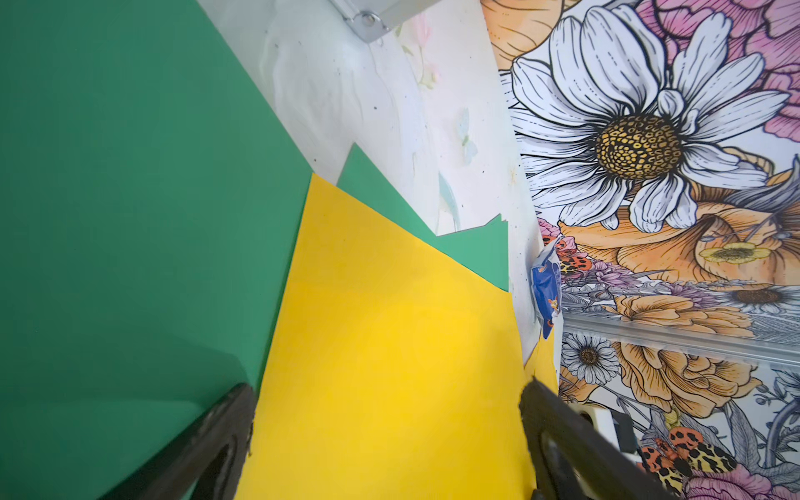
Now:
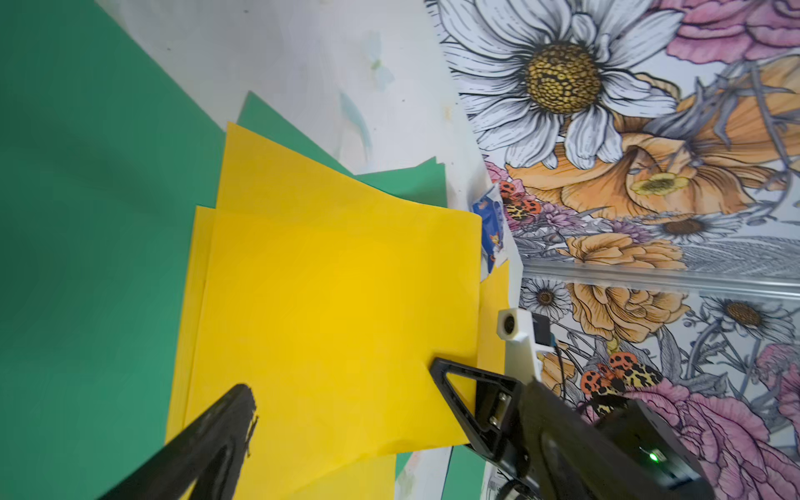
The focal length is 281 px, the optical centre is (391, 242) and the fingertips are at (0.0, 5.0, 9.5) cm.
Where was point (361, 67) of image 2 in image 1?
[454, 145]
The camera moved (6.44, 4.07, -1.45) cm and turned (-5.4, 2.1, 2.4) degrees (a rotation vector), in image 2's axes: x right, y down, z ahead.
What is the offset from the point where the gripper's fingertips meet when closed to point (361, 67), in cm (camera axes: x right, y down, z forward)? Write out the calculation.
Same point in image 1: (454, 145)
Lens distortion: small
Without the rotation = (454, 145) rotated by (5.4, -2.1, -2.4) degrees = (441, 113)
Parallax in x = 441 - 361 = 80 px
Pixels from centre = 441 - 391 = 50 px
Depth = (focal length · move right - pixels from centre · move ahead) / parallax = (281 · 6.44 - 50 · (-1.45)) / 80 = (1809.64 - (-72.5)) / 80 = 1882.14 / 80 = 23.5 cm
Right of the camera ≈ -2.5 cm
Down from the camera ≈ -13.7 cm
Offset = (right, down, depth) - fingertips = (-2.5, -13.7, 23.5) - (0.0, 5.0, 9.5) = (-2.5, -18.7, 14.0) cm
Would the fingertips close on that exact spot? no
